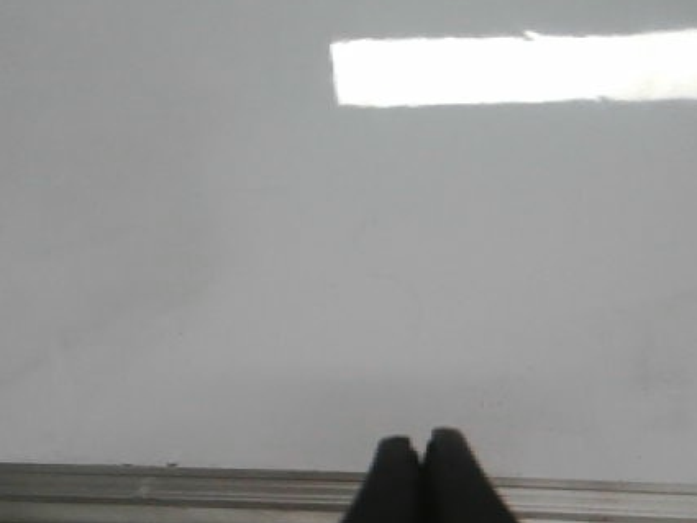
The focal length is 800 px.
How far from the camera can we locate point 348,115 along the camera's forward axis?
0.27 m

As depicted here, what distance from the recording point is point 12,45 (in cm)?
29.2

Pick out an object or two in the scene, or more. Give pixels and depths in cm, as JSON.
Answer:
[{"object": "whiteboard", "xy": [140, 228], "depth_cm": 26.9}]

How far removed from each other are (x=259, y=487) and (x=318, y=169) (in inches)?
3.99

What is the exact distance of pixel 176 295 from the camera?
10.28 inches

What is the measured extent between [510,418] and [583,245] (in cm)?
5.9

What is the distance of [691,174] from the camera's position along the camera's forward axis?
24.6cm

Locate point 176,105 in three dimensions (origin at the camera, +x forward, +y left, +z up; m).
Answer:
(0.277, 0.057, 0.052)

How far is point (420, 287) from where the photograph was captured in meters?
0.25

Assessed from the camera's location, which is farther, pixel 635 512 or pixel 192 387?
pixel 192 387

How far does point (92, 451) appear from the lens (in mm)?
254

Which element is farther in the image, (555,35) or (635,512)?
(555,35)

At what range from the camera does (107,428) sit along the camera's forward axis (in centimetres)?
25.5

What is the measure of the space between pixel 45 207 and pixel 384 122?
0.11 m

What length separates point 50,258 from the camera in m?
0.27

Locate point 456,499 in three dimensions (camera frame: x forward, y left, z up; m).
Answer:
(0.092, -0.012, -0.027)

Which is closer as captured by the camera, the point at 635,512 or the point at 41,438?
the point at 635,512

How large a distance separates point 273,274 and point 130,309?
0.152 feet
